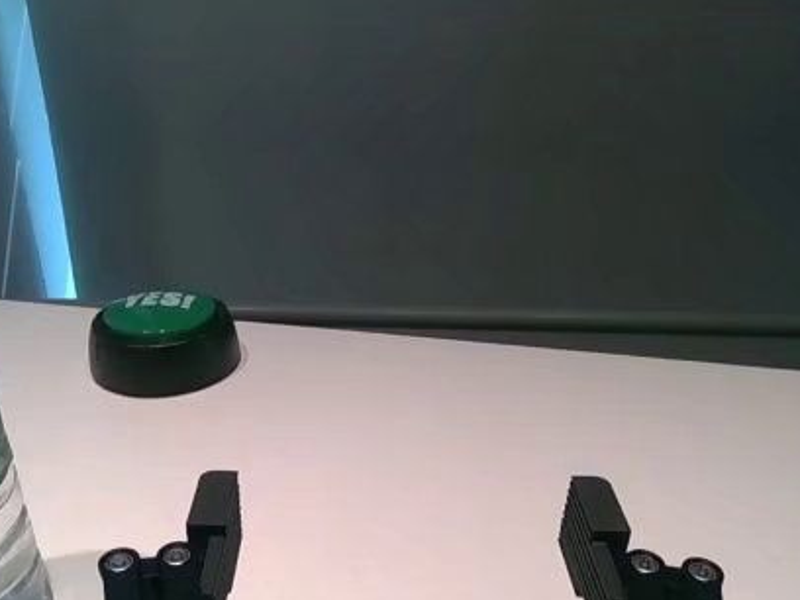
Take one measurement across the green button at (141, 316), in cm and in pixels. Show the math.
Actual span ≈ 6.1 cm
Opposite edges: (102, 316), (210, 316)
Span in the image = 210 − 102 = 108 px
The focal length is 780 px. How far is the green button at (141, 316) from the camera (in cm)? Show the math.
Depth = focal length × actual span ÷ span in the image = 780 × 6.1 ÷ 108 = 44.1 cm
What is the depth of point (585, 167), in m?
0.946
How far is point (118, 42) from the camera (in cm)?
91.3
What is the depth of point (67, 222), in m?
1.043
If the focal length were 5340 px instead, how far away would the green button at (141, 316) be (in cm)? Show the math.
Depth = focal length × actual span ÷ span in the image = 5340 × 6.1 ÷ 108 = 301.6 cm
